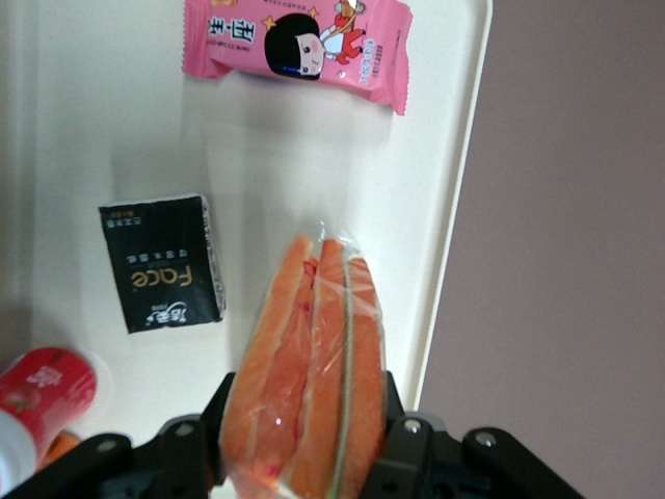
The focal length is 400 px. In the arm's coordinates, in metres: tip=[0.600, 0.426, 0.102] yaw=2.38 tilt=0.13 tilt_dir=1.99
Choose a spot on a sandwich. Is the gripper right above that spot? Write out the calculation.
Sandwich: at (311, 353)
Where the gripper would land: (311, 387)
Gap right in the image: about 0.000 m
Gap up in the image: about 0.023 m
Image right, in the arm's axes = (cos(yaw), sin(yaw)) = (cos(2.38), sin(2.38)) = (-0.724, 0.690)
Image up, in the arm's axes = (-sin(yaw), cos(yaw)) = (-0.690, -0.724)
Move = gap right * image right + gap up * image up = 0.000 * (-0.724, 0.690) + 0.023 * (-0.690, -0.724) = (-0.016, -0.017) m
Goal = tip + move = (0.600, 0.426) + (-0.016, -0.017) = (0.584, 0.409) m
Distance to move = sqrt((-0.016)^2 + (-0.017)^2) = 0.023 m
Lined up (within 0.02 m)? 0.023 >= 0.02, so no
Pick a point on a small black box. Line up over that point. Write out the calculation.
Small black box: at (165, 263)
Where the gripper would land: (311, 387)
Gap right in the image: about -0.073 m
Gap up in the image: about 0.036 m
Image right, in the arm's axes = (cos(yaw), sin(yaw)) = (cos(2.38), sin(2.38)) = (-0.724, 0.690)
Image up, in the arm's axes = (-sin(yaw), cos(yaw)) = (-0.690, -0.724)
Move = gap right * image right + gap up * image up = -0.073 * (-0.724, 0.690) + 0.036 * (-0.690, -0.724) = (0.028, -0.076) m
Goal = tip + move = (0.600, 0.426) + (0.028, -0.076) = (0.628, 0.350) m
Distance to move = sqrt(0.028^2 + (-0.076)^2) = 0.081 m
Lined up before the move (within 0.02 m)? 0.081 >= 0.02, so no
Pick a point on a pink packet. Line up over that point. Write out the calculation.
Pink packet: at (296, 47)
Where the gripper would land: (311, 387)
Gap right in the image: about 0.001 m
Gap up in the image: about 0.144 m
Image right, in the arm's axes = (cos(yaw), sin(yaw)) = (cos(2.38), sin(2.38)) = (-0.724, 0.690)
Image up, in the arm's axes = (-sin(yaw), cos(yaw)) = (-0.690, -0.724)
Move = gap right * image right + gap up * image up = 0.001 * (-0.724, 0.690) + 0.144 * (-0.690, -0.724) = (-0.100, -0.104) m
Goal = tip + move = (0.600, 0.426) + (-0.100, -0.104) = (0.500, 0.322) m
Distance to move = sqrt((-0.100)^2 + (-0.104)^2) = 0.144 m
Lined up before the move (within 0.02 m)? 0.144 >= 0.02, so no
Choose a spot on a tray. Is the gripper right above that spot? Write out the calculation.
Tray: at (260, 155)
Where the gripper would land: (311, 387)
Gap right in the image: about -0.022 m
Gap up in the image: about 0.094 m
Image right, in the arm's axes = (cos(yaw), sin(yaw)) = (cos(2.38), sin(2.38)) = (-0.724, 0.690)
Image up, in the arm's axes = (-sin(yaw), cos(yaw)) = (-0.690, -0.724)
Move = gap right * image right + gap up * image up = -0.022 * (-0.724, 0.690) + 0.094 * (-0.690, -0.724) = (-0.049, -0.083) m
Goal = tip + move = (0.600, 0.426) + (-0.049, -0.083) = (0.551, 0.343) m
Distance to move = sqrt((-0.049)^2 + (-0.083)^2) = 0.096 m
Lined up (within 0.02 m)? 0.096 >= 0.02, so no
